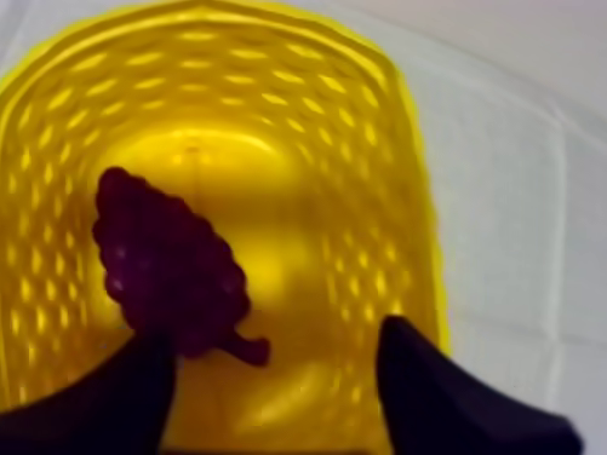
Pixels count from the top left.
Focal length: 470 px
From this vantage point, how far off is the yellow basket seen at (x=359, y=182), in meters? ~0.238 m
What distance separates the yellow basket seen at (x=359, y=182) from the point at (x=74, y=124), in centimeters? ~14.7 cm
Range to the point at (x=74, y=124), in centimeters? ~21.0 cm
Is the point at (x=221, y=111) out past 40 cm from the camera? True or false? false
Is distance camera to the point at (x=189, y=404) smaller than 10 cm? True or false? false
